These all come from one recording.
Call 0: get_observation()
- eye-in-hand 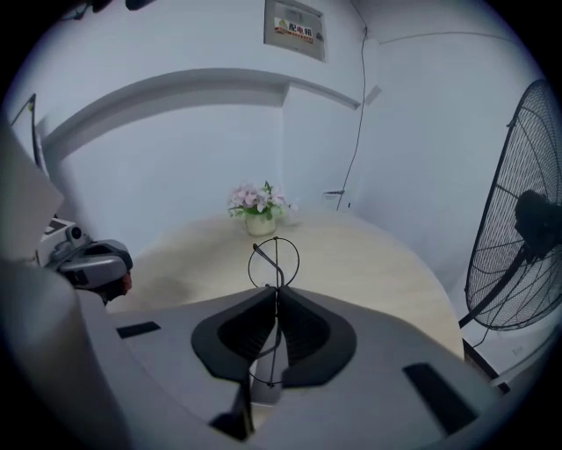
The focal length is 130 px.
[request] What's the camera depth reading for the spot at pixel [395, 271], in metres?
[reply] 0.29 m
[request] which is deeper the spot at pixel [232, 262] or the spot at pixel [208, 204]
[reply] The spot at pixel [208, 204]
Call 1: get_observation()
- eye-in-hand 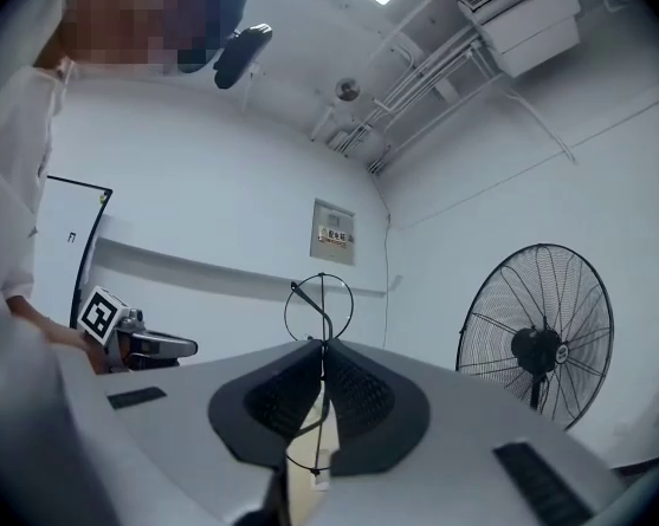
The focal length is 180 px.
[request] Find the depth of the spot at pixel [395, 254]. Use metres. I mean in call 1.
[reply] 1.84 m
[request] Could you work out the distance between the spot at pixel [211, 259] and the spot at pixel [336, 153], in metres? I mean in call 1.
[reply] 1.80 m
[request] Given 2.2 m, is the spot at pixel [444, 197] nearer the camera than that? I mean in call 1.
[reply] Yes
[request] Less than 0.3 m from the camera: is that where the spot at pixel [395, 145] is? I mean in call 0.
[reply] No
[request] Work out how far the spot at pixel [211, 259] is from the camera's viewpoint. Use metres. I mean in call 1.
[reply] 1.01 m
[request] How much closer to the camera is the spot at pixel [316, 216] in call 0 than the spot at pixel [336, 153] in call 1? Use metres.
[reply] 1.35 m
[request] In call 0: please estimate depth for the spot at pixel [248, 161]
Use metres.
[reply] 0.86 m
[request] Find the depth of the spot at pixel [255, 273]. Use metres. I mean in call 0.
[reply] 0.31 m
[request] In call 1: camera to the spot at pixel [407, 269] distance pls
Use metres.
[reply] 1.71 m
